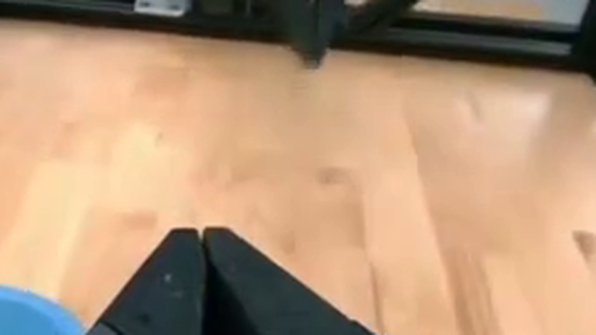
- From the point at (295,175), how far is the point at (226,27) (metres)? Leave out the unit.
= 0.227
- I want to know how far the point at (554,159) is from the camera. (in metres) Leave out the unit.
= 0.616
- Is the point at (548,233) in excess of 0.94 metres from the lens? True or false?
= false
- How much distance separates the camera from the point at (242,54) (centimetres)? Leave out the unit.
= 69.5
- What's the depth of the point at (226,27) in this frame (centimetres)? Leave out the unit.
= 71.2
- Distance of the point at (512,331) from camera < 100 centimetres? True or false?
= true
